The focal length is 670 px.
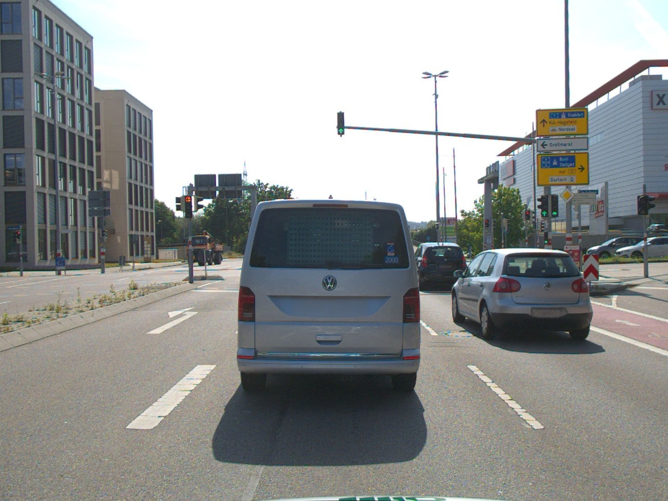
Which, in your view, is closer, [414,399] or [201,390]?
[414,399]

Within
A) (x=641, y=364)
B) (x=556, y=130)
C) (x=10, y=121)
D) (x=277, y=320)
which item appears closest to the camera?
(x=277, y=320)

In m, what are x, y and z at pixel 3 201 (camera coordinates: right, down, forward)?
(-32.15, -4.53, 66.80)

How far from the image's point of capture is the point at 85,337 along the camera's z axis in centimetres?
1122

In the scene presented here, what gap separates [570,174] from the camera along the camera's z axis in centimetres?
2557

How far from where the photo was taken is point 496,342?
10673 mm

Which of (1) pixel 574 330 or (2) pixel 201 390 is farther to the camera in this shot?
(1) pixel 574 330

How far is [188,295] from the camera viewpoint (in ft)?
65.1

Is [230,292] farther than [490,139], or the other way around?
[490,139]

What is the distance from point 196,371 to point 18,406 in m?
2.22

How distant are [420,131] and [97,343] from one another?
17761 mm

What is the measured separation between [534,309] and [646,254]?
112 feet

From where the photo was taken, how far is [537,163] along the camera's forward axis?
25.8 meters

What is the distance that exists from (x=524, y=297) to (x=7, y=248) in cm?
6654

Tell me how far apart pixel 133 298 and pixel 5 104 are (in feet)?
194

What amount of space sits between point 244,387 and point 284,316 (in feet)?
2.83

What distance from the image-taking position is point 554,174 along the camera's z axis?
2569 cm

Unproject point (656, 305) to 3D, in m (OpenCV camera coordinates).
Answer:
(7.98, 1.30, 16.40)

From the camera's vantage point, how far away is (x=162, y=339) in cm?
1108

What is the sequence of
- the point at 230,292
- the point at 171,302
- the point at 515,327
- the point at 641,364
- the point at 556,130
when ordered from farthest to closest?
the point at 556,130 > the point at 230,292 > the point at 171,302 > the point at 515,327 > the point at 641,364

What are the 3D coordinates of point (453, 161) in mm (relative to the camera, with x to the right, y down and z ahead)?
(13057, -9281, 73304)

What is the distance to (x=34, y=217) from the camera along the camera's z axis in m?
66.8

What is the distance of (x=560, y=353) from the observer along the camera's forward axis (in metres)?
9.47
